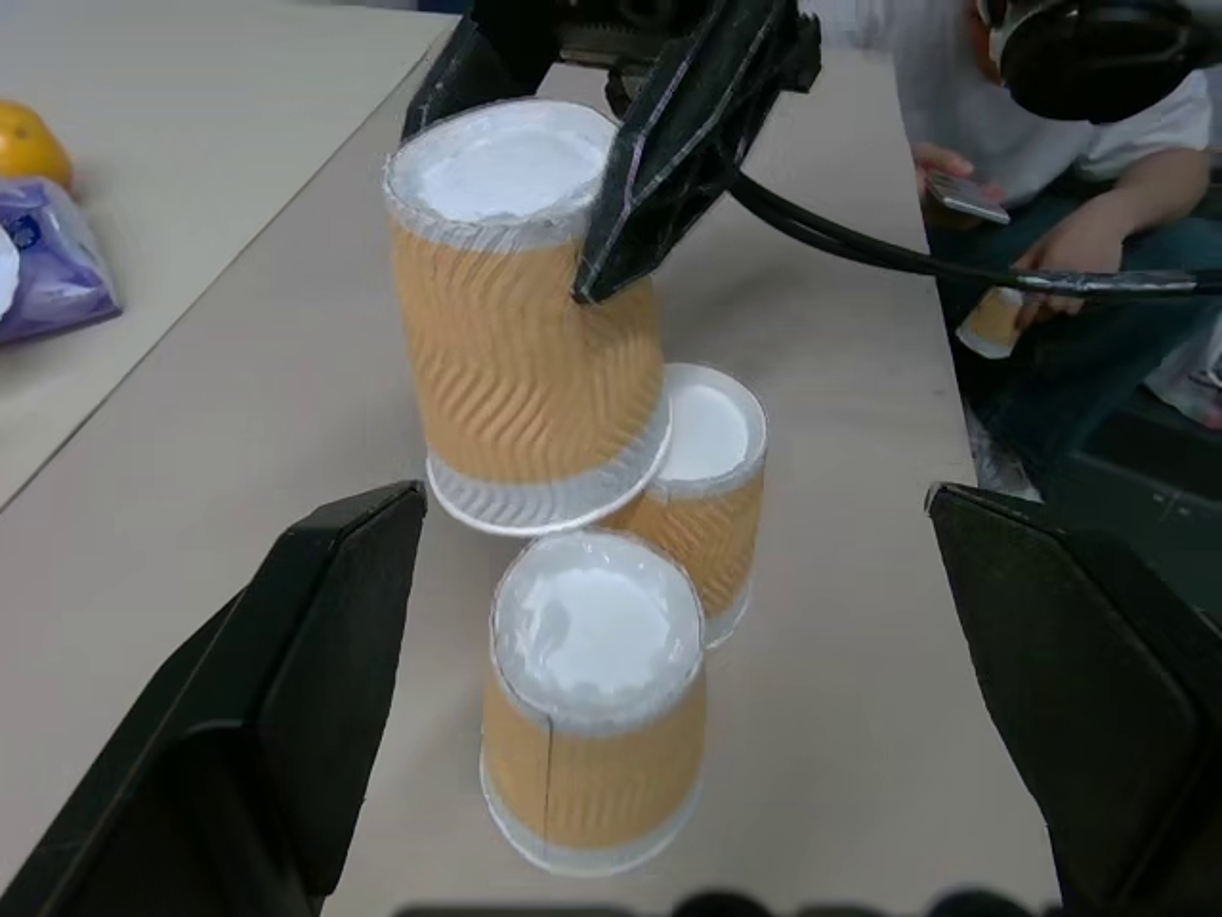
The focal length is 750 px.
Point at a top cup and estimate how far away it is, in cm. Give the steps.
Position in the image: (545, 411)
Edge pixels: (494, 106), (566, 528)
Size in pixels = sqrt((566 - 494)^2 + (528 - 106)^2) = 428 px
Real size: about 10.2 cm
Depth = focal length * real size / size in pixels = 750 * 10.2 / 428 = 17.9 cm
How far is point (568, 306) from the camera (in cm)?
15.5
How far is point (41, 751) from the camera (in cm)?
23.2
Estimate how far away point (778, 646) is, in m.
0.263
